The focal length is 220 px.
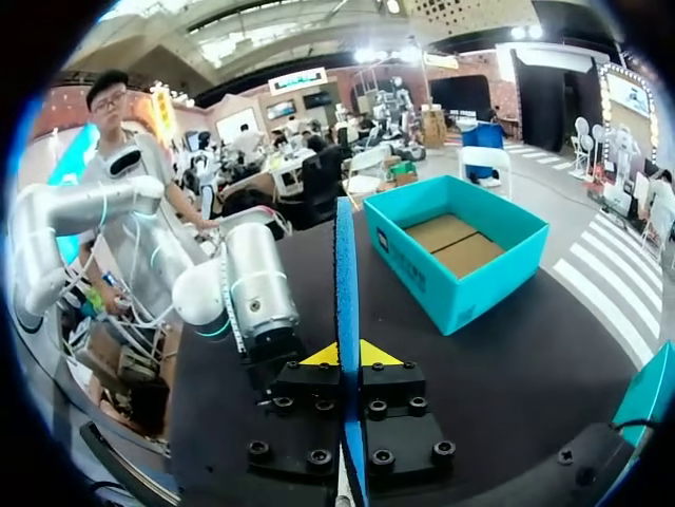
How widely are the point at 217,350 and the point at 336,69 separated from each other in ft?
21.956

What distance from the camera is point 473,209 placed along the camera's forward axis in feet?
1.833

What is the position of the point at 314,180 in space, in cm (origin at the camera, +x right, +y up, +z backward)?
(-27.1, 57.6, -151.9)

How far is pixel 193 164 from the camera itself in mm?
2101

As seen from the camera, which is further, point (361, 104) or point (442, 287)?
point (361, 104)

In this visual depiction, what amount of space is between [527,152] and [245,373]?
245.67 inches

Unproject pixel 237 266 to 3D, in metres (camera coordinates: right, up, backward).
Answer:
(-0.180, -0.011, -0.317)

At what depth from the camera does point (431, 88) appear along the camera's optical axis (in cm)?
419.7

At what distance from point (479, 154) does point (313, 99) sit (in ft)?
17.989

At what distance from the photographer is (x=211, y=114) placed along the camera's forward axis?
442.0 cm

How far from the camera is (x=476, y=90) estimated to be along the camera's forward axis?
3988 millimetres

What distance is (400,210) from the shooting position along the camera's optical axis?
2.038 ft

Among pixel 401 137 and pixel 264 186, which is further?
pixel 401 137

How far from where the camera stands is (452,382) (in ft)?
0.969

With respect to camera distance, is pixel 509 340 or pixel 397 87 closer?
pixel 509 340

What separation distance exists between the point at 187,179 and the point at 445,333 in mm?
4111

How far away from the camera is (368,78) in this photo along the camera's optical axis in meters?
4.508
